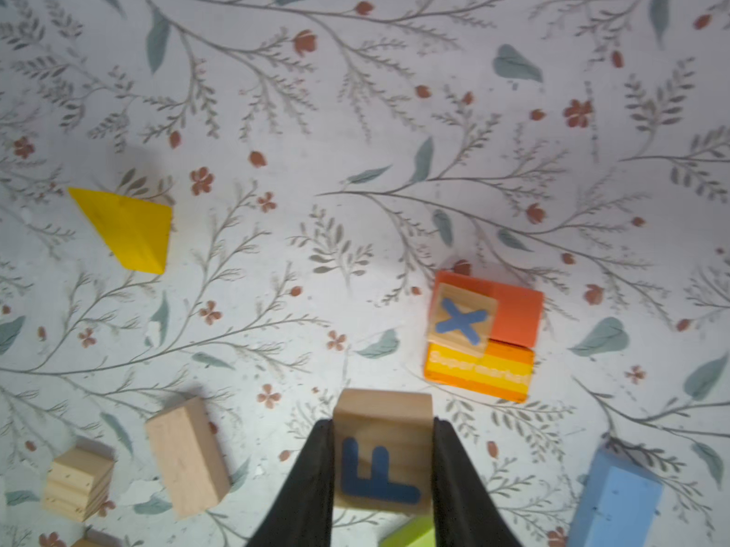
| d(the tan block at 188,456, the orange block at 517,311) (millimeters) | 209 |
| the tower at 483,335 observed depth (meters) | 0.158 |
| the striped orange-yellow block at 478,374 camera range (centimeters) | 17.3 |
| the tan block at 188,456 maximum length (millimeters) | 61 |
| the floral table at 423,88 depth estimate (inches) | 7.5 |
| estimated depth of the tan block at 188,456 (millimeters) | 187 |
